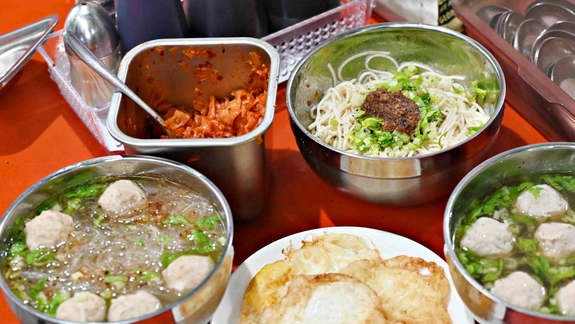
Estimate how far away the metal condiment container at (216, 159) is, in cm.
105.5
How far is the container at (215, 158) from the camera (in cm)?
105.5
